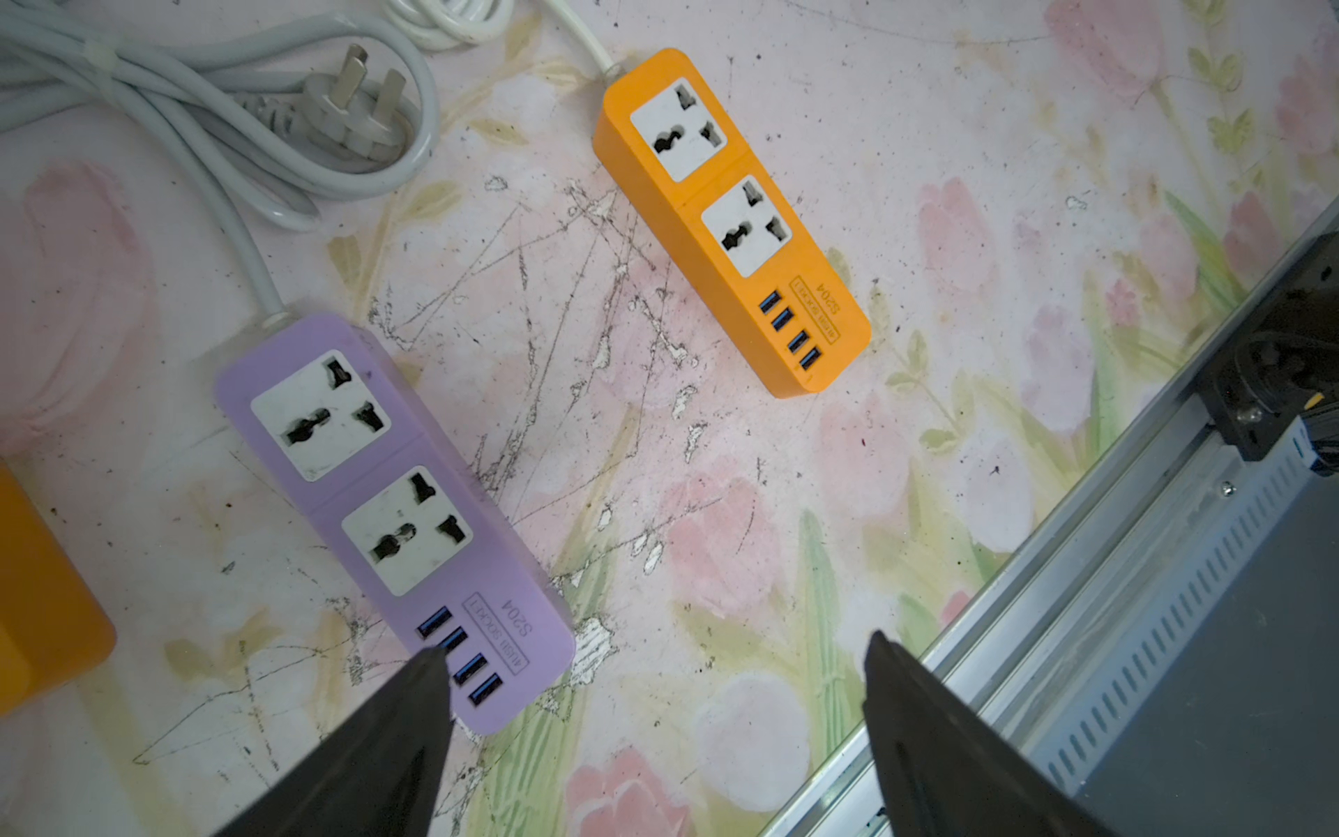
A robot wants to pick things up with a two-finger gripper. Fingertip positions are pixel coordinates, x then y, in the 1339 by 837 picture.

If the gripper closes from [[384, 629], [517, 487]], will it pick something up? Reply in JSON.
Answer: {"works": true}

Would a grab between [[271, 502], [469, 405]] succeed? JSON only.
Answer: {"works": true}

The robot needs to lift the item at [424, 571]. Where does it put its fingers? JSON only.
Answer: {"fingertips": [[342, 576], [497, 460]]}

